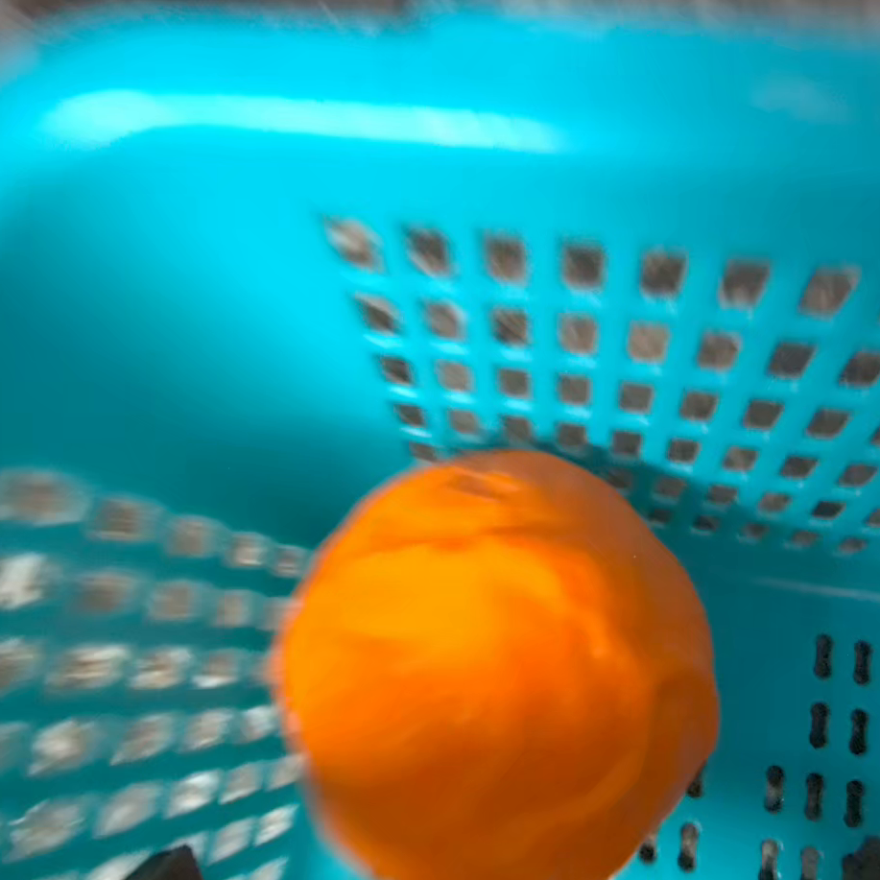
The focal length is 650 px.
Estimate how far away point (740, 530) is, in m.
0.147
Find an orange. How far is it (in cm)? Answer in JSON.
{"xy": [495, 667], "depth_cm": 9.1}
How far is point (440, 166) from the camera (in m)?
0.073
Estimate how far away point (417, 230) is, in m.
0.084
